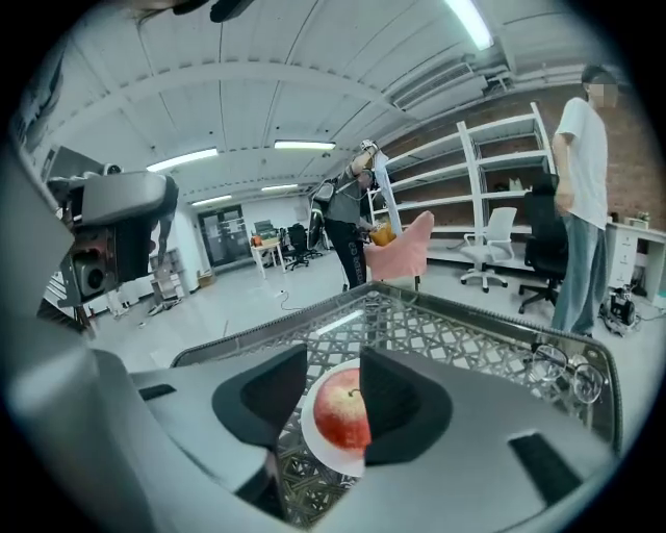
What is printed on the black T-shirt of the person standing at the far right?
That T-shirt is white, not black.
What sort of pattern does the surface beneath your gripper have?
A geometric lattice pattern
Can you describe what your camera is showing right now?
A gripper is positioned over a patterned surface with a red apple on a white dish and a pair of glasses, while two people stand near chairs and shelves in a large room.
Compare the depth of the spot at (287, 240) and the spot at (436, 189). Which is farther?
The spot at (287, 240)
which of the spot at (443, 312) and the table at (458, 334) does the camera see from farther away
The spot at (443, 312)
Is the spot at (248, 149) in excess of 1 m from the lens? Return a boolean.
True
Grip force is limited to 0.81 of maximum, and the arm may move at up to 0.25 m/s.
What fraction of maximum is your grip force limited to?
My grip force is limited to 0.81 of maximum.
